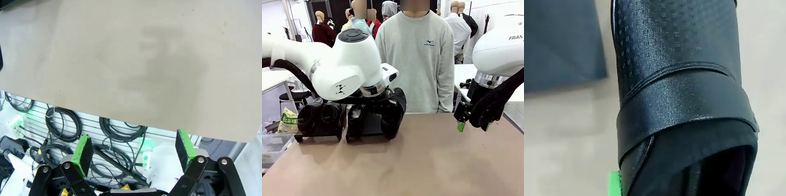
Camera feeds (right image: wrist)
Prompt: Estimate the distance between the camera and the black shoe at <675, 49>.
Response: It's 0.126 meters away.

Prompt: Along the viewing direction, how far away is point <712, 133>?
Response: Approximately 0.104 meters.

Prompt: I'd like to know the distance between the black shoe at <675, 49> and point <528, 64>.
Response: Roughly 0.245 meters in a straight line.

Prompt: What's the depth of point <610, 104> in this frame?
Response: Estimated at 0.379 meters.

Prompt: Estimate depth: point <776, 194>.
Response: I'd estimate 0.401 meters.

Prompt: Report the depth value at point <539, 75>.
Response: About 0.308 meters.

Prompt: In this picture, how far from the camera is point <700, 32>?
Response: Depth: 0.133 meters.

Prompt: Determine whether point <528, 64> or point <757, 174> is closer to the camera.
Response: Point <528, 64> is closer to the camera.

